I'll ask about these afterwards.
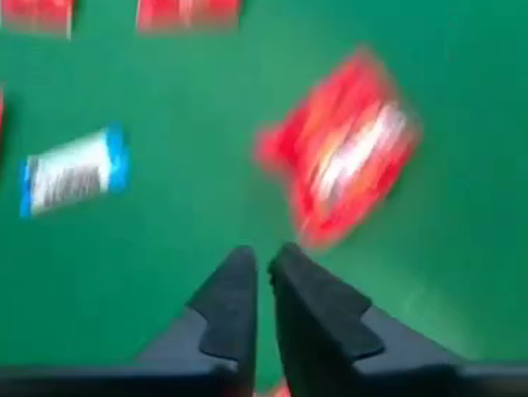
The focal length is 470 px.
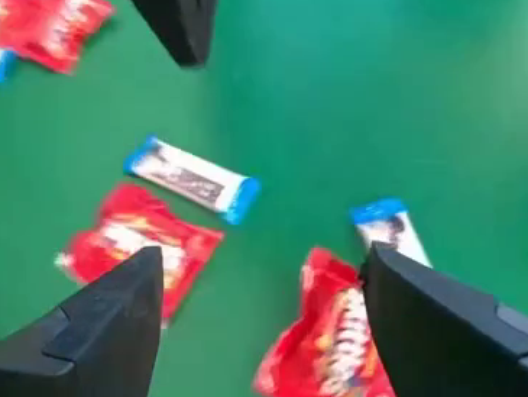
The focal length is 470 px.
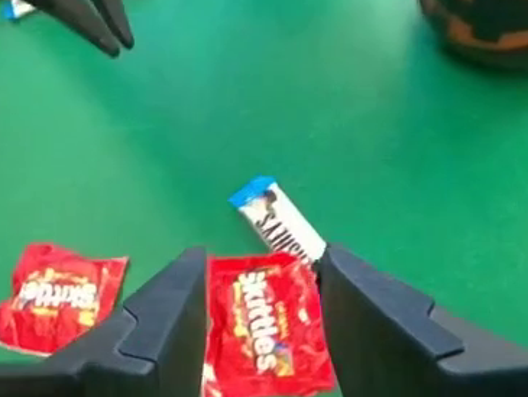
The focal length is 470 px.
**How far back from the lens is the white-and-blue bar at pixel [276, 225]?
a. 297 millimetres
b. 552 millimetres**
a

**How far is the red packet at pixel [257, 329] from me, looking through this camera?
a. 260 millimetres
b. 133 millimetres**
a

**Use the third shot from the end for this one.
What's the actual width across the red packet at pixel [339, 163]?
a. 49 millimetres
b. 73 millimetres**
b

